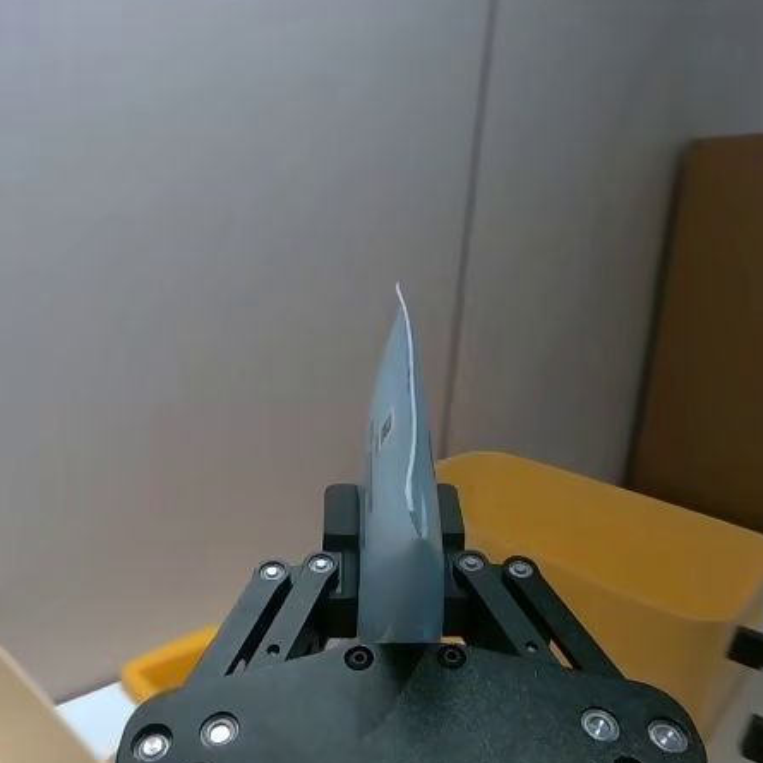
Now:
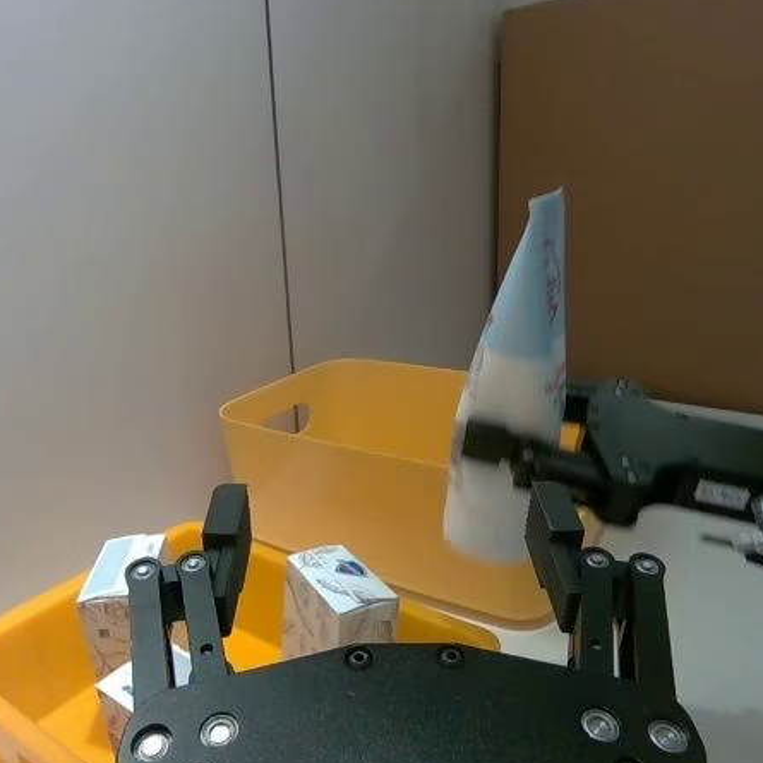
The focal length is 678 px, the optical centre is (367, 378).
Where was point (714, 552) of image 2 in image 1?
out of view
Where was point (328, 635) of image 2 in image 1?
hidden
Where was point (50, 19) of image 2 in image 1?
[307, 129]
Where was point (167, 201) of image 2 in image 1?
[367, 288]
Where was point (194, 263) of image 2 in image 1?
[378, 345]
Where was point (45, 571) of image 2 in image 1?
[204, 603]
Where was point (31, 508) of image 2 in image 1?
[206, 543]
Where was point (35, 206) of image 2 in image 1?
[264, 281]
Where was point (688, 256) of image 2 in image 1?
out of view
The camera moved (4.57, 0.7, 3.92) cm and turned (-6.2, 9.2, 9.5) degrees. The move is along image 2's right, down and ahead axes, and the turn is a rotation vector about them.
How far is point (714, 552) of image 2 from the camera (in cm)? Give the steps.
Same point in image 1: out of view, so can't triangulate
Depth by eye ≈ 55.3 cm
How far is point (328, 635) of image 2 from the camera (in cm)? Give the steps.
Same point in image 1: hidden, so can't triangulate
Depth by eye ≈ 32.6 cm
